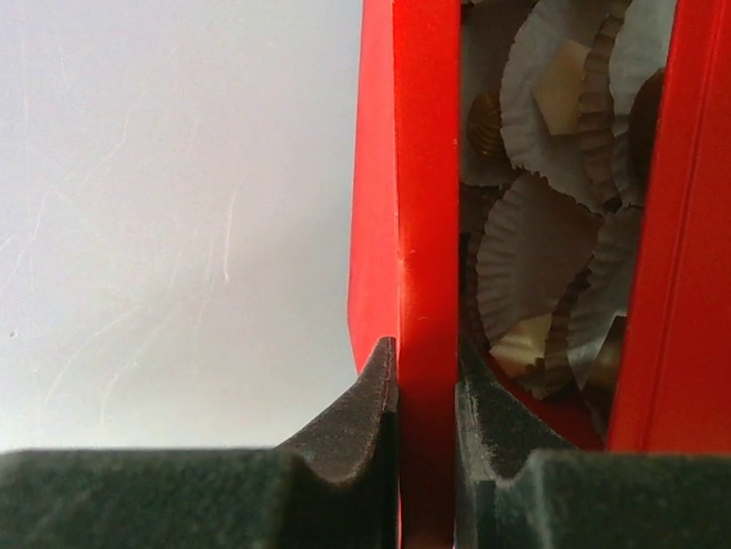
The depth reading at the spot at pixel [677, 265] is 11.8 cm.
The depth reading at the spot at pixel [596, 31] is 19.4 cm.
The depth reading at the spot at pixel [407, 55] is 9.4 cm.
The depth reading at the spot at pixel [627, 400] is 12.4 cm.
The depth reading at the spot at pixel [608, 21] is 18.1 cm.
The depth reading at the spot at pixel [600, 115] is 18.7 cm.
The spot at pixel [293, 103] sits 42.0 cm from the camera.
